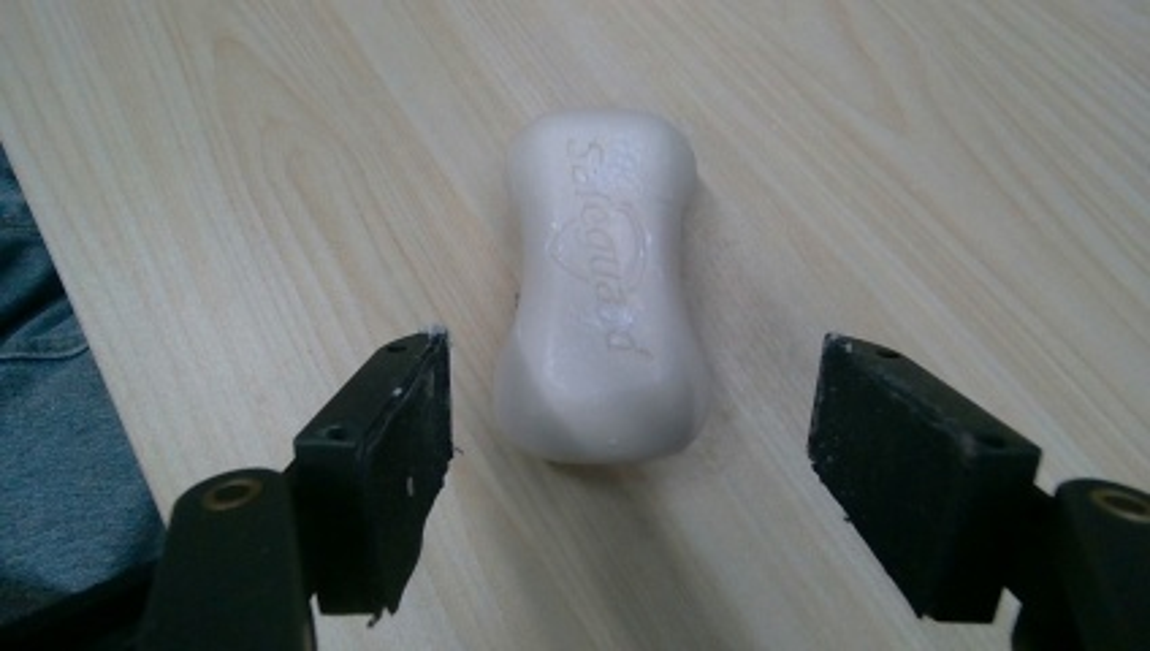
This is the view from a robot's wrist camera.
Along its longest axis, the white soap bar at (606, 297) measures 8.7cm.
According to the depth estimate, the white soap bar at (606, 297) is 13.3cm from the camera.
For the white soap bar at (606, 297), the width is 3.9cm.
